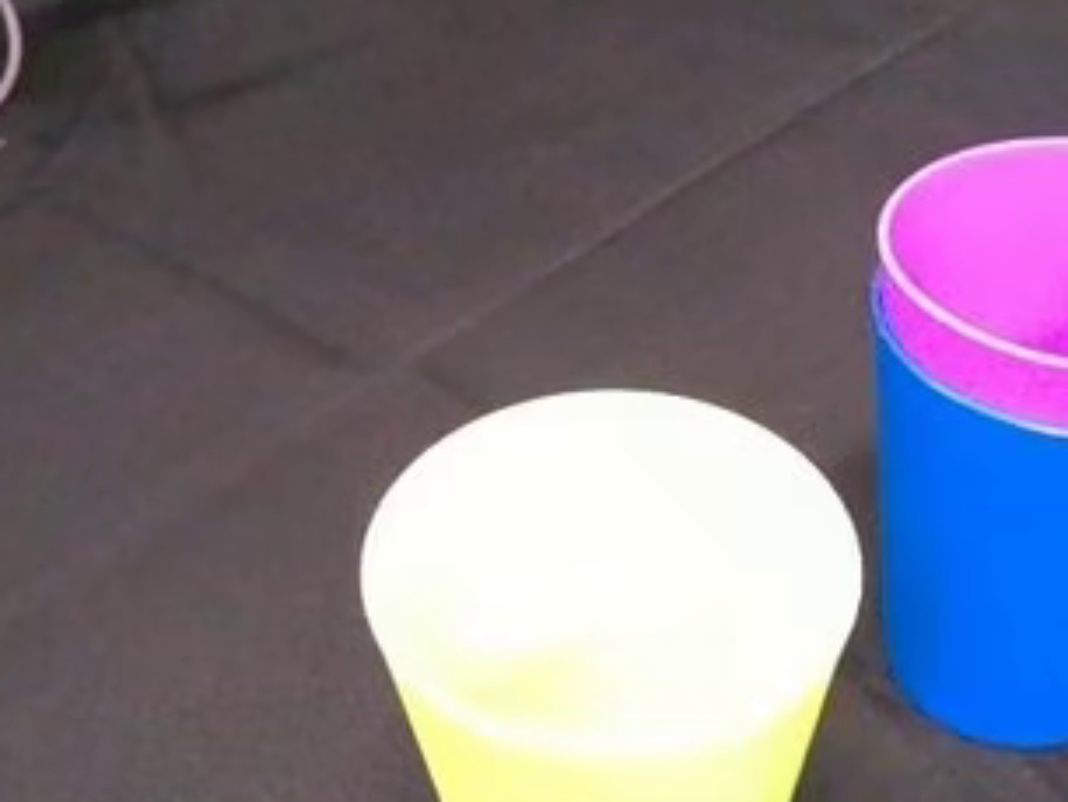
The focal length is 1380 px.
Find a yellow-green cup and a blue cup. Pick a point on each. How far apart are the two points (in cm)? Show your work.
Yellow-green cup: pixel (607, 576), depth ~ 21.0 cm
Blue cup: pixel (1045, 548), depth ~ 20.6 cm
Gap in the image plane ~ 6.5 cm
Depth gap = 21.0 - 20.6 = 0.4 cm
Total distance = sqrt(gap in the image plane**2 + depth gap**2) = sqrt(6.5**2 + 0.4**2) = 6.5 cm
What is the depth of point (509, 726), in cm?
15.3
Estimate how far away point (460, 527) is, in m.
0.195
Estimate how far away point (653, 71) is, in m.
0.456
